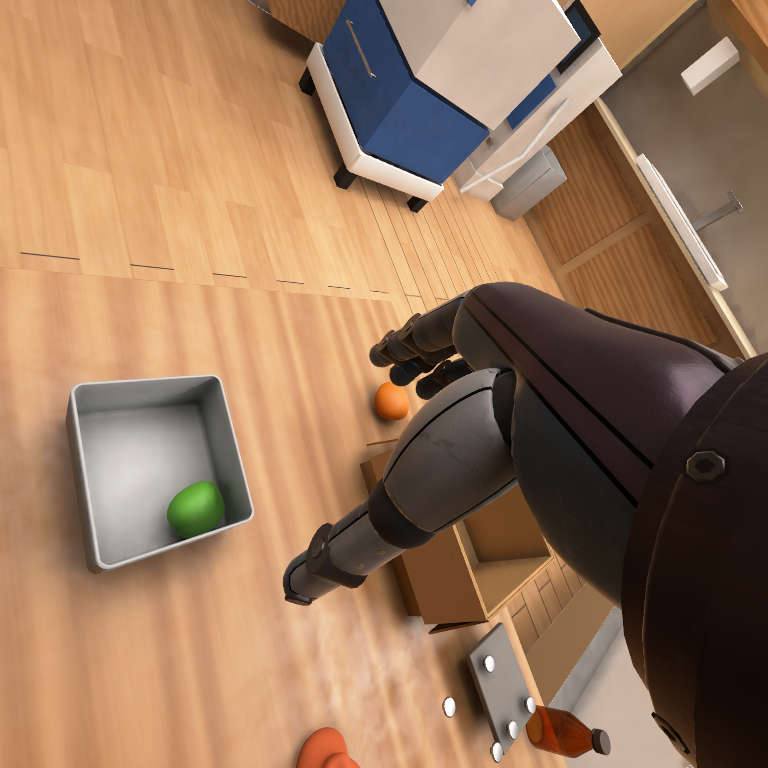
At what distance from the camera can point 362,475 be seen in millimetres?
590

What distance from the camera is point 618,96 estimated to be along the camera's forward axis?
3911 millimetres

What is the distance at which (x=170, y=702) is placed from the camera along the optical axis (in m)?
0.36

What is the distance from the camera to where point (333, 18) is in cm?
224.9

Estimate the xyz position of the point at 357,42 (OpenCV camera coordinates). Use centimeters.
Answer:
(-12.7, -164.1, 188.0)

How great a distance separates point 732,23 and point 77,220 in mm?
4389

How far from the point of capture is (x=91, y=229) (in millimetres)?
1228

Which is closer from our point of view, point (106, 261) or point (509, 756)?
point (509, 756)

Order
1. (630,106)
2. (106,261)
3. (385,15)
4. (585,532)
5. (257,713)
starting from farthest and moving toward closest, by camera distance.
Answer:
(630,106) → (385,15) → (106,261) → (257,713) → (585,532)

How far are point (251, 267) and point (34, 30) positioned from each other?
1065 millimetres

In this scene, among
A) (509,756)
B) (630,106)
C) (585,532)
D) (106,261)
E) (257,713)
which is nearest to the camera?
(585,532)

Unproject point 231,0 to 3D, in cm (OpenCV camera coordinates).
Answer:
(-87.0, -218.8, 223.2)

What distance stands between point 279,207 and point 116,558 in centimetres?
174.8

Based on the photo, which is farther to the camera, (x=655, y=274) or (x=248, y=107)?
(x=655, y=274)

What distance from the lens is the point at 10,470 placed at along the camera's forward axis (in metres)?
0.35

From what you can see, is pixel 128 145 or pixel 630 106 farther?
pixel 630 106

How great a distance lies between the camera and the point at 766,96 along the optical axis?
9.987ft

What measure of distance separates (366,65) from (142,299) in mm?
1963

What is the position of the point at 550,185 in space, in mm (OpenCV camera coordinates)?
(1445, -1722, 3395)

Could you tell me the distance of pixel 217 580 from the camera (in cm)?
41.9

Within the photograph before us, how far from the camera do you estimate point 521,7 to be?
5.252ft

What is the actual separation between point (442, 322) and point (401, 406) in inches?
20.07

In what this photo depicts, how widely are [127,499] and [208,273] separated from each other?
1.22m
